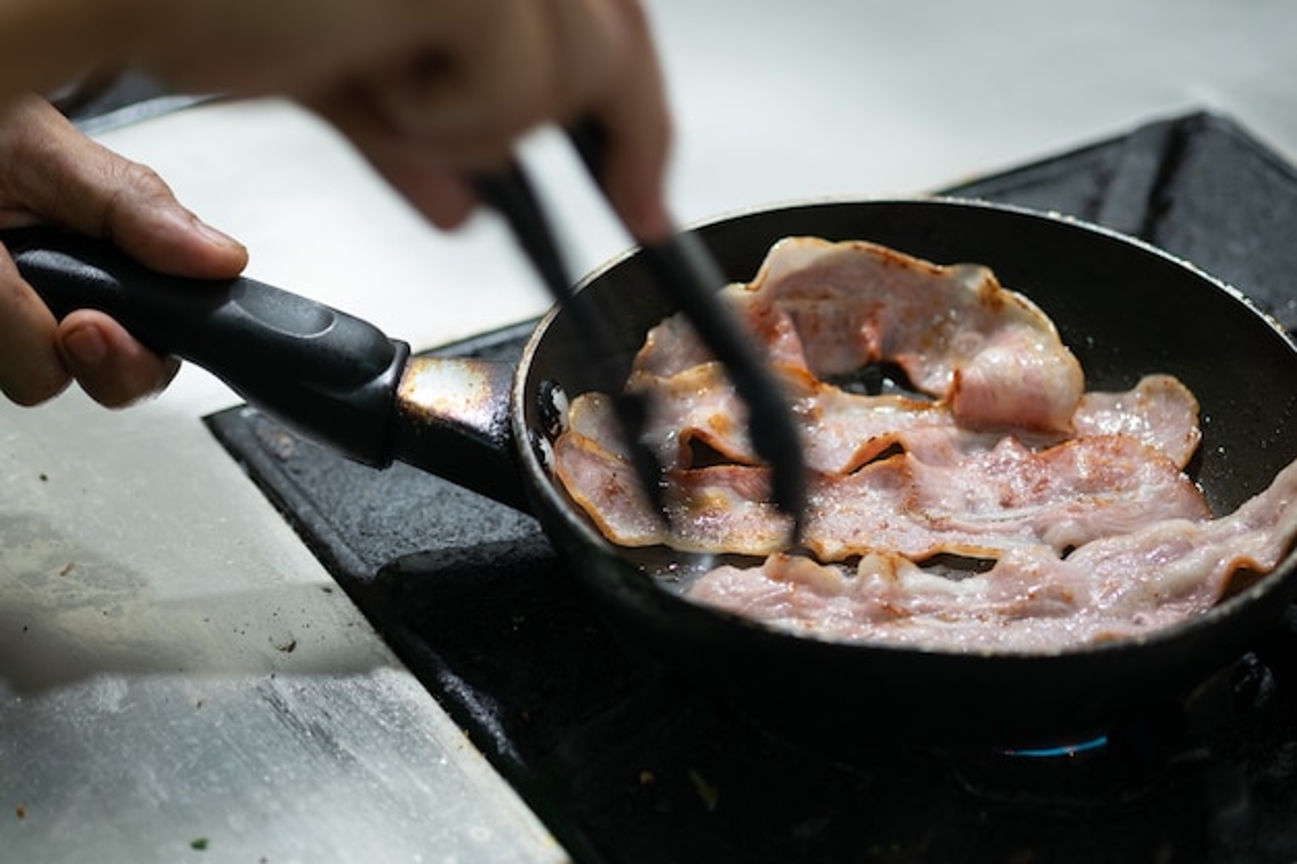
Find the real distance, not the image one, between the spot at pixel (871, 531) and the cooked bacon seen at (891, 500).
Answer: 1.6 cm
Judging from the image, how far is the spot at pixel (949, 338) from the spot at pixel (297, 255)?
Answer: 22.5 cm
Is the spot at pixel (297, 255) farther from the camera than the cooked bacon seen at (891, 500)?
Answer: yes
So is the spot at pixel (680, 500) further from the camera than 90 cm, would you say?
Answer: no
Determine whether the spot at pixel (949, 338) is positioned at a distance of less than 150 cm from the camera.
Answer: yes
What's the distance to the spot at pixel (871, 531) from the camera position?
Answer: 62.9 cm
